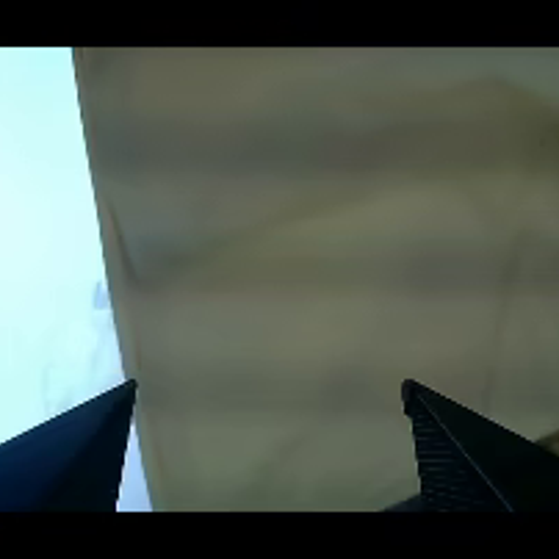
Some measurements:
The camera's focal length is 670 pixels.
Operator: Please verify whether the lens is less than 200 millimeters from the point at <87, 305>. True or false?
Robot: False.
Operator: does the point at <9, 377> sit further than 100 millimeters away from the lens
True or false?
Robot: True.
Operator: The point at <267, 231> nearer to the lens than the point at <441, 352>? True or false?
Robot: True.
